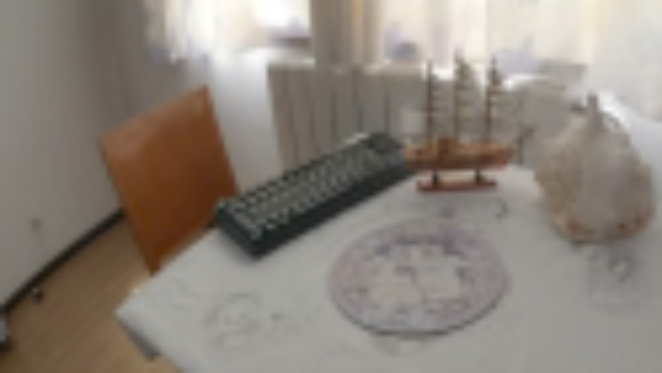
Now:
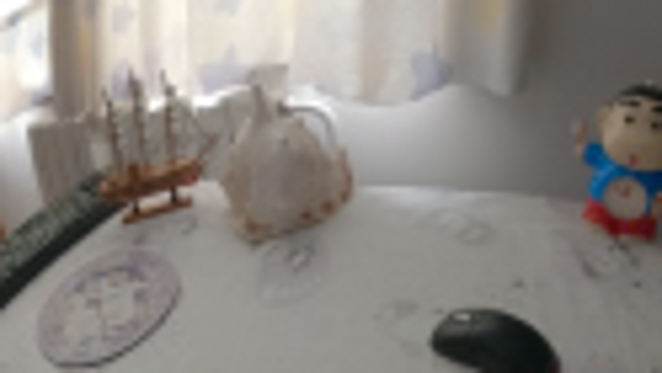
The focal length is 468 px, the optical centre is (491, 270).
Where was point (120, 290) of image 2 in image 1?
[437, 263]
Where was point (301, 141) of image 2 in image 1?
[631, 159]
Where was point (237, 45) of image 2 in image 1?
[535, 36]
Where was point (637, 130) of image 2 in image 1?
out of view
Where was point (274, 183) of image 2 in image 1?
[606, 194]
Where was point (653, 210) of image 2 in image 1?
out of view
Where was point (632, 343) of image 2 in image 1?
out of view
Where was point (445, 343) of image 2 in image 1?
out of view
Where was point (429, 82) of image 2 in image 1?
out of view
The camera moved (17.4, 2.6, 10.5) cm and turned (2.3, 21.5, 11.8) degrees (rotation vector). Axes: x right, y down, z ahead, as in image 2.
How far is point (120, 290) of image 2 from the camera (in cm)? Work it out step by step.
Same point in image 1: (437, 263)
Lens distortion: too large to triangulate
Depth by eye ≈ 43.9 cm
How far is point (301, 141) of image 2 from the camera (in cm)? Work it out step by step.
Same point in image 1: (631, 159)
Lens distortion: too large to triangulate
Depth by eye ≈ 57.6 cm
